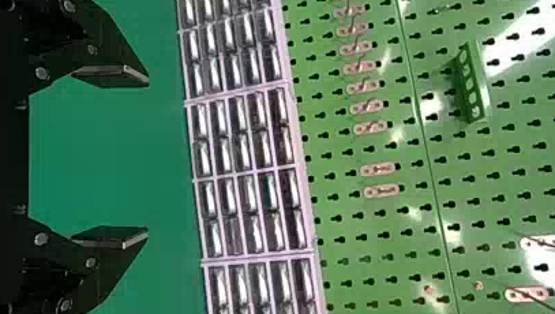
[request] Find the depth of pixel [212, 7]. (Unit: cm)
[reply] approximately 62.3 centimetres
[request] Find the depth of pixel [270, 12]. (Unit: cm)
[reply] approximately 58.1 centimetres
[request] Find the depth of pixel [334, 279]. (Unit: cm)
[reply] approximately 68.3 centimetres
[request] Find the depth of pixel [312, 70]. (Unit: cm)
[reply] approximately 73.5 centimetres
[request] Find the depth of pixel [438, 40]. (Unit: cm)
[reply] approximately 68.4 centimetres
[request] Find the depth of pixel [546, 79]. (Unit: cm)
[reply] approximately 63.5 centimetres
